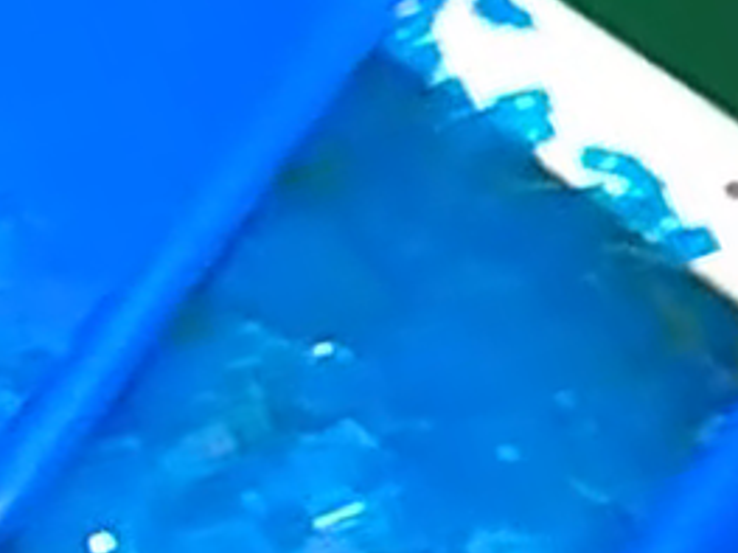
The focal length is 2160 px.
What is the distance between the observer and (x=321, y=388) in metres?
0.47

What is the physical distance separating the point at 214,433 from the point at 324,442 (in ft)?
0.08

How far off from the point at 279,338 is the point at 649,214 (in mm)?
94

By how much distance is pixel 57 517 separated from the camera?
0.45 metres

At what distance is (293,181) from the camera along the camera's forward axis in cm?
48.9

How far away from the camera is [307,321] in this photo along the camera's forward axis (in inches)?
18.68

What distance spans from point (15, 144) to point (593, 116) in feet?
0.45

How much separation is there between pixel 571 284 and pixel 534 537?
0.07 metres

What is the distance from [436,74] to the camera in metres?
0.52

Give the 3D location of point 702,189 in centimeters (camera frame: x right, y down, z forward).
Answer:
(7.8, -2.0, 50.4)

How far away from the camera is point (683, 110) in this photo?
51.3 cm

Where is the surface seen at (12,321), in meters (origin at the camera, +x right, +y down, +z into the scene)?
(-0.077, 0.010, 0.465)

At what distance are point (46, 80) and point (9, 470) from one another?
10.0cm

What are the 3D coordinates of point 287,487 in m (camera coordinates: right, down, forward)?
(-0.017, 0.044, 0.456)

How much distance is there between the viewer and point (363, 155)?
49.7 centimetres

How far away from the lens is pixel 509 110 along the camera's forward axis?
1.676 ft

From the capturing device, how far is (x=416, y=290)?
0.48 metres
